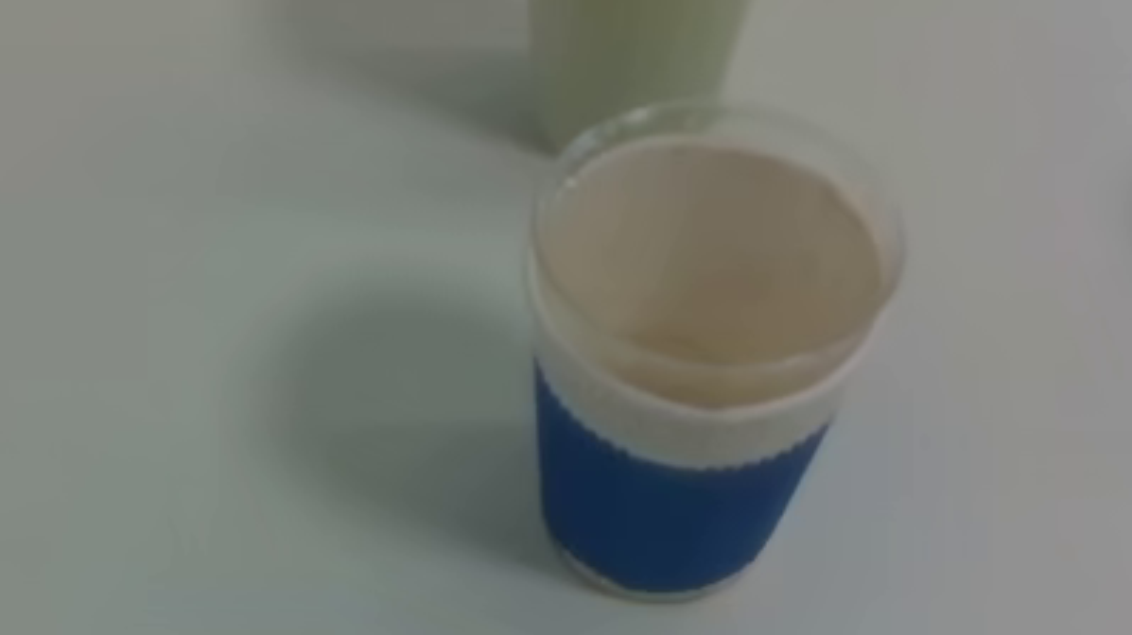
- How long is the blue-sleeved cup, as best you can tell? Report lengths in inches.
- About 4.4 inches, I think.
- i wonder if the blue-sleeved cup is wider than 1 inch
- yes
